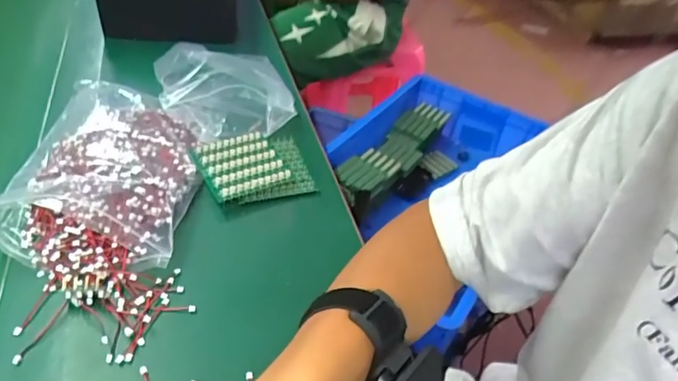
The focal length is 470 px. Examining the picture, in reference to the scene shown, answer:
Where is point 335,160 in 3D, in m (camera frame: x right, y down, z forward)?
(-0.007, -0.065, 1.006)

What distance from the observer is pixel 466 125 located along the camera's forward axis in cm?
126.4

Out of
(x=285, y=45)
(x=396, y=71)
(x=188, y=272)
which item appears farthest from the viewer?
(x=396, y=71)

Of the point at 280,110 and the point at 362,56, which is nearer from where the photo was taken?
the point at 280,110

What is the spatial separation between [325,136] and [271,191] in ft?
3.006

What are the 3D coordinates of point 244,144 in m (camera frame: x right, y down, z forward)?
(-0.102, -0.050, 0.506)

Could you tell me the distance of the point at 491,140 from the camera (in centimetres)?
119.3

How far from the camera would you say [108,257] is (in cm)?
37.7

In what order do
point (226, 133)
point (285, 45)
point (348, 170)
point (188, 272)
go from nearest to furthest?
point (188, 272)
point (226, 133)
point (348, 170)
point (285, 45)

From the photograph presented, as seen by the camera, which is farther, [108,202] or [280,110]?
[280,110]

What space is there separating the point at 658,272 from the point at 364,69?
1.227 meters

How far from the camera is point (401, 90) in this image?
118.5 cm

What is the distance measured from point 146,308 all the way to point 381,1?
3.863ft

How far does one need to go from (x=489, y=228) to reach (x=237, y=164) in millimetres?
258

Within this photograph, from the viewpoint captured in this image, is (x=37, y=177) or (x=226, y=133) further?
(x=226, y=133)

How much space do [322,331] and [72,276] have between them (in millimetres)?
215

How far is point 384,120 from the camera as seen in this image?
1124mm

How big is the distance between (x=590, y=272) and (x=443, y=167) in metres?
0.866

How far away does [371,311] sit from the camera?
300 mm

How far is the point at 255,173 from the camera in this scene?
472 mm

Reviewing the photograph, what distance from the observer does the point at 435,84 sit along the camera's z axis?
4.061 feet

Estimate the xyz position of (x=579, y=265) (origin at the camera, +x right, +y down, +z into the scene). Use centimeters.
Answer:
(15.9, 4.9, 30.9)

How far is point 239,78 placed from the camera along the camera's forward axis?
531 millimetres
